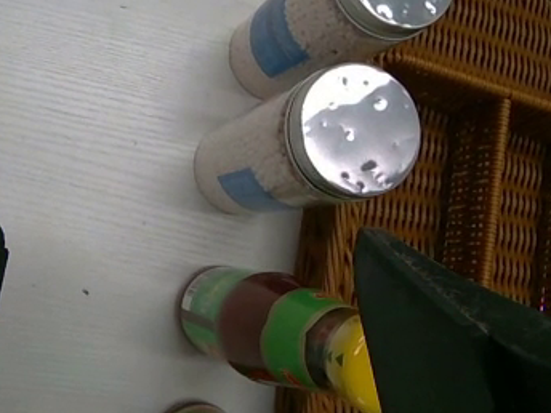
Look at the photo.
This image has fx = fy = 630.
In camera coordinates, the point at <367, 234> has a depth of 14.5 cm.
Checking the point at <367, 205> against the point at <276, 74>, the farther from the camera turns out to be the point at <367, 205>.
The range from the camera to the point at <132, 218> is 37.1 cm.
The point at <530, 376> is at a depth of 7.4 cm.
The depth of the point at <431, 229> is 44.5 cm.
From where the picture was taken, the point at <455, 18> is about 46.4 cm away.
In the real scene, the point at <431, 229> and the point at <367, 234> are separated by 31.2 cm, point to point.
